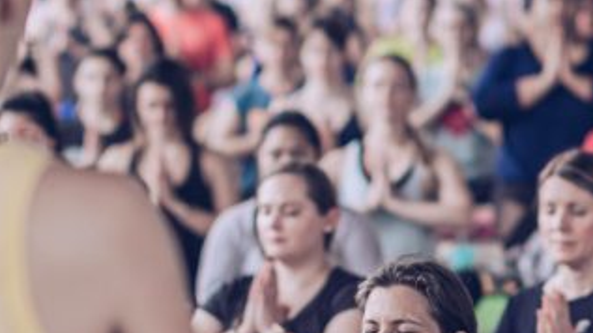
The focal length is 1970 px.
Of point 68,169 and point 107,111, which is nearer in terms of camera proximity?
point 68,169

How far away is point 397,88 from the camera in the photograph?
7.07 meters

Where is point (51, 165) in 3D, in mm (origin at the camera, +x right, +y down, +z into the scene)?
(-225, -1, 1814)

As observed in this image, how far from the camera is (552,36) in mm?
7889

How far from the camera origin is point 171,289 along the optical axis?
180 cm

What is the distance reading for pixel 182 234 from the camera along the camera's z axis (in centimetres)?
677

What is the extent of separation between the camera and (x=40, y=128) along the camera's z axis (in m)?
6.59

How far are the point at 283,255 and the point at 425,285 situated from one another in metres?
1.15

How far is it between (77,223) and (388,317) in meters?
2.24

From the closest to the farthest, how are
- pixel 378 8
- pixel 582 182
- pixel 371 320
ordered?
pixel 371 320, pixel 582 182, pixel 378 8

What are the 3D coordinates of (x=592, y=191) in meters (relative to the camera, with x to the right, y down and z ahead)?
(0.72, 0.06, 4.78)

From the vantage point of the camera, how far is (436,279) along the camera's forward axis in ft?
13.1

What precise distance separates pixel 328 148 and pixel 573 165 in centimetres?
295

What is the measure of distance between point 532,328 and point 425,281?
743 mm

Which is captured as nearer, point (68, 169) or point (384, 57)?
point (68, 169)

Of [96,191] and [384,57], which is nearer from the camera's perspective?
[96,191]

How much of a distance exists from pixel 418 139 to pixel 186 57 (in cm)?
357

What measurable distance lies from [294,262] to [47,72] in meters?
5.35

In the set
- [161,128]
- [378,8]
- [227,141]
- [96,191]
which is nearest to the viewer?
[96,191]

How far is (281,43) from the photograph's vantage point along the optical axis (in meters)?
8.57

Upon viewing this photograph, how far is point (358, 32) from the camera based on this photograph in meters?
11.0

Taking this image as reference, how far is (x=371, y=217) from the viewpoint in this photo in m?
6.85

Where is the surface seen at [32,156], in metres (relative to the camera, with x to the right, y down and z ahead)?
(-0.24, -0.01, 1.82)
